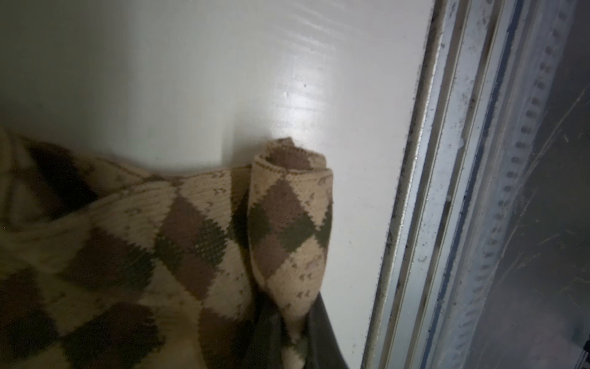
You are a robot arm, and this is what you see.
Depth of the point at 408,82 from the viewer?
Approx. 11.7 centimetres.
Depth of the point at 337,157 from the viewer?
Approx. 11.0 centimetres.
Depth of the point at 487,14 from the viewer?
Approx. 12.5 centimetres.
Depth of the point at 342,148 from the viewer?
Approx. 11.0 centimetres.
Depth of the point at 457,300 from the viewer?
Approx. 17.5 centimetres.
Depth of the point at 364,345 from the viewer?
Approx. 15.3 centimetres.
